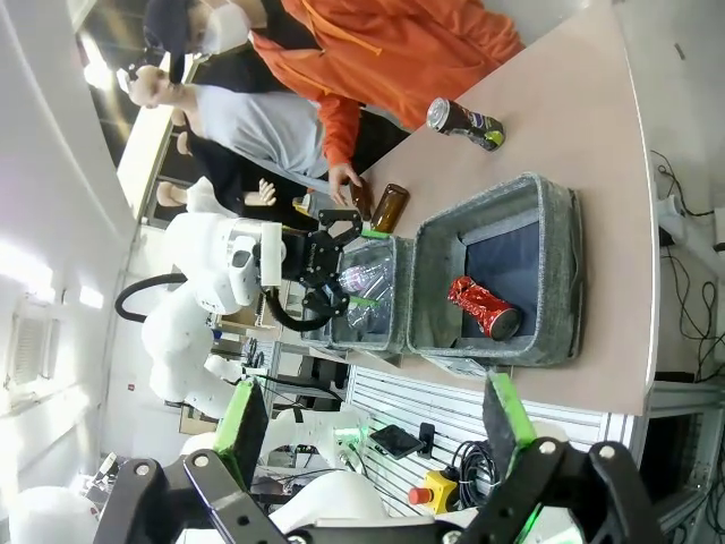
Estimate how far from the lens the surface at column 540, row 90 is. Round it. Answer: 2 feet
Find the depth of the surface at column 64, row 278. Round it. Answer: 10 feet
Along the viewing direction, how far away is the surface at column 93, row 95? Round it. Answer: 9 feet
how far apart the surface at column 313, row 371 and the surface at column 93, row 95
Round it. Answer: 10 feet
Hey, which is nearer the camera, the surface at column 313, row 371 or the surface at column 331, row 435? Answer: the surface at column 331, row 435
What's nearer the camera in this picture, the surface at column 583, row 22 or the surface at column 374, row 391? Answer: the surface at column 583, row 22
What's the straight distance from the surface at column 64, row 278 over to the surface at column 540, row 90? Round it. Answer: 13 feet
